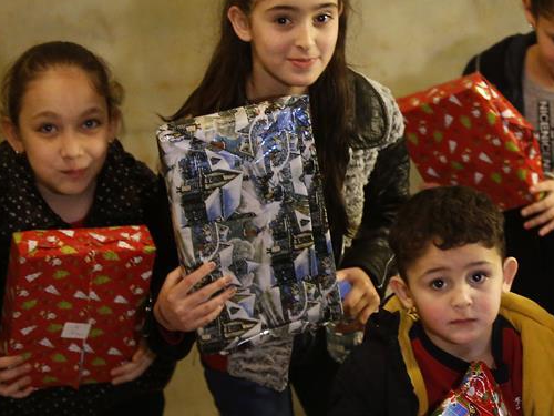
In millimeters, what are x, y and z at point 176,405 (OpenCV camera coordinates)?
(-314, 618, 3745)

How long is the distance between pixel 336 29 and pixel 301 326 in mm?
587

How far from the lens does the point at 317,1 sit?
230 cm

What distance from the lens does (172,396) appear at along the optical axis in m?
3.74

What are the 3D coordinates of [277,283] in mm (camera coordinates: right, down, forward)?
(1, 137, 2180)

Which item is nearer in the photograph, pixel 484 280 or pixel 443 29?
pixel 484 280

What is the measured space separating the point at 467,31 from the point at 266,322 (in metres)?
1.56

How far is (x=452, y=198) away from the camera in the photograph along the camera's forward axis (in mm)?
2085

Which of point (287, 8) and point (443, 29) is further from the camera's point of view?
point (443, 29)

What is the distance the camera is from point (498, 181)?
249cm

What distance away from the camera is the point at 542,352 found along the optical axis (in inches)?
80.9

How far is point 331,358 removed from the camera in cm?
249

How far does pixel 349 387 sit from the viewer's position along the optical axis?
2093mm

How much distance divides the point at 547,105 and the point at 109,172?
1.00 m

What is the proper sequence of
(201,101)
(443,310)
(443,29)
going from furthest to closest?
1. (443,29)
2. (201,101)
3. (443,310)

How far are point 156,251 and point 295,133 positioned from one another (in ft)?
1.41

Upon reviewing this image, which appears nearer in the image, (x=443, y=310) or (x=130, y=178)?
(x=443, y=310)

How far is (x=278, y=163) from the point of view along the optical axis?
7.00 feet

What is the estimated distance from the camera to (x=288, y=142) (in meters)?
2.14

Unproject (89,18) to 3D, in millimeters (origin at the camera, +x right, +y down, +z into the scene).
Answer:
(-537, -542, 3457)

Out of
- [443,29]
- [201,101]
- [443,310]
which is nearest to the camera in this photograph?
[443,310]

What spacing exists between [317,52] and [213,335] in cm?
57

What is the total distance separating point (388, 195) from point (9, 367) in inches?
33.7
